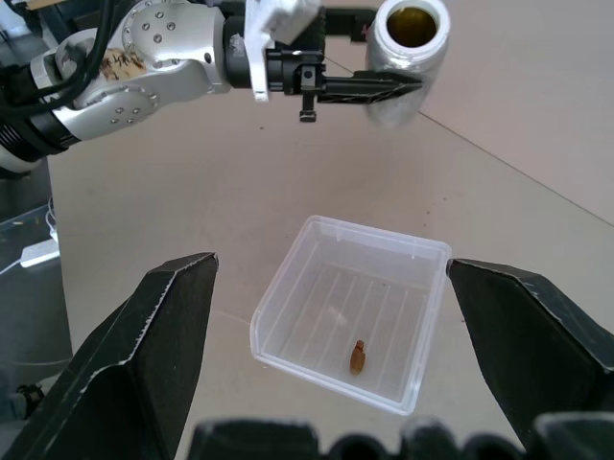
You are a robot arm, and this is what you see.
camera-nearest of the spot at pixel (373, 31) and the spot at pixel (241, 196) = the spot at pixel (373, 31)
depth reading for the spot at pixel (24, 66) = 9.6 in
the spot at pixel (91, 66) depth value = 9.1 in
